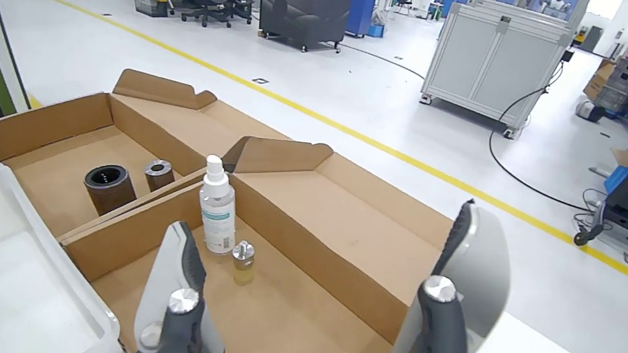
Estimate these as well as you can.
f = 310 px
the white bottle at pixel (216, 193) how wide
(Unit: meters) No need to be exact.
It's about 0.04 meters across.
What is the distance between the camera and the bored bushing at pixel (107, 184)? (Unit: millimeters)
The depth is 377 millimeters.
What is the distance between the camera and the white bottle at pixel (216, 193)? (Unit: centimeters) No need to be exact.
It's roughly 34 centimeters from the lens.
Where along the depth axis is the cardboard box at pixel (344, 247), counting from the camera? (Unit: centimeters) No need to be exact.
Looks like 37 centimeters.
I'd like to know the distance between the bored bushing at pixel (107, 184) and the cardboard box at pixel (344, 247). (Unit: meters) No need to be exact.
I'd say 0.30 meters.
